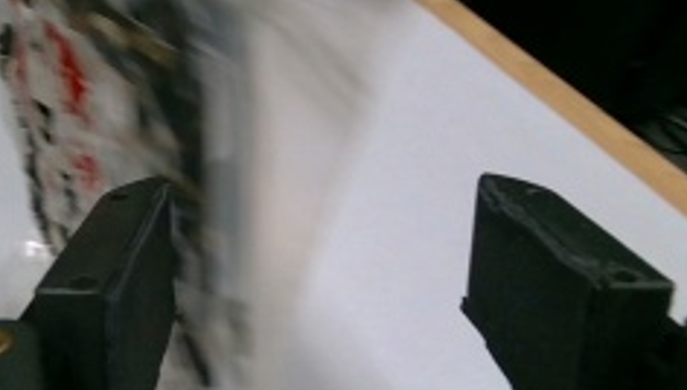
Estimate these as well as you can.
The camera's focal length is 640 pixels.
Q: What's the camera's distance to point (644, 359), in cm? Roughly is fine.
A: Approx. 8 centimetres
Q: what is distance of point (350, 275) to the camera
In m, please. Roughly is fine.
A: Approx. 0.35 metres
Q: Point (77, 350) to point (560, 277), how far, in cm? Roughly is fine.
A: Approx. 6 centimetres
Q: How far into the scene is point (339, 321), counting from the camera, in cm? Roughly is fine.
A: Approx. 33 centimetres
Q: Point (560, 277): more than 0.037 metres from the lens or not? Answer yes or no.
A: Yes
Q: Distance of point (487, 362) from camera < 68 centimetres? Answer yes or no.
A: Yes
